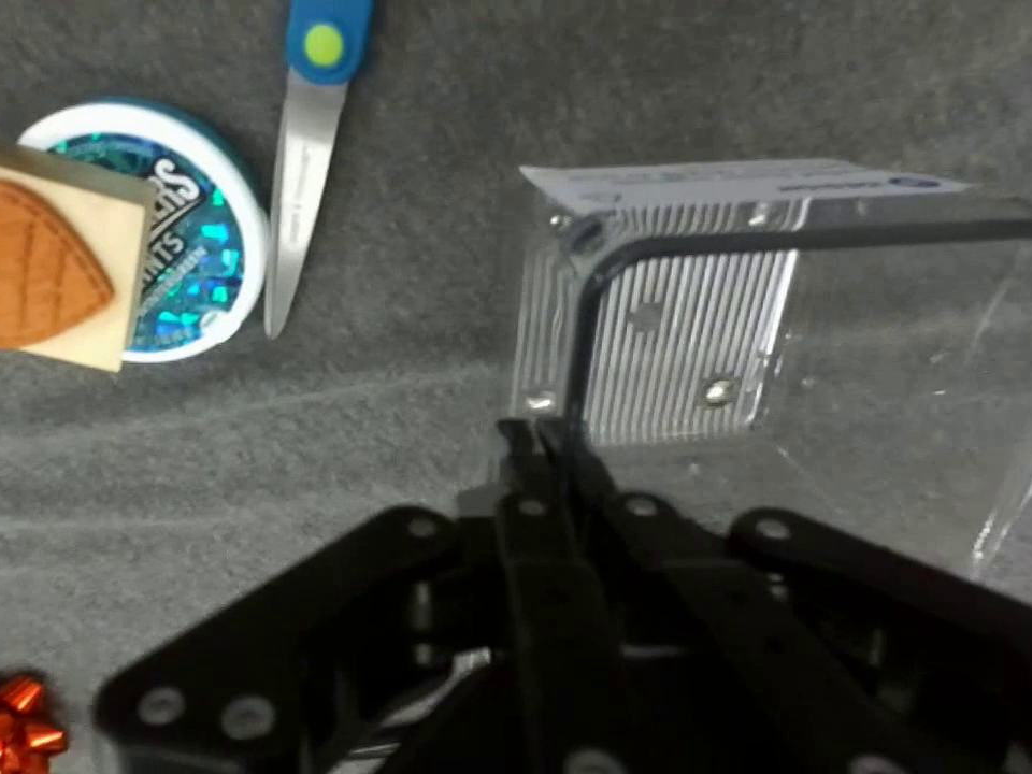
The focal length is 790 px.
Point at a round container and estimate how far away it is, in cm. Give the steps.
Pixel: (127, 135)
Edges: (105, 100), (221, 340)
Size in the image = √((221 - 105)² + (340 - 100)²) = 267 px
Physical size ≈ 7.6 cm
Depth = focal length · physical size / size in the image = 790 · 7.6 / 267 = 22.5 cm
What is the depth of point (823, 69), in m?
0.22
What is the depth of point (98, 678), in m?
0.35
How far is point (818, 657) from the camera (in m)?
0.09
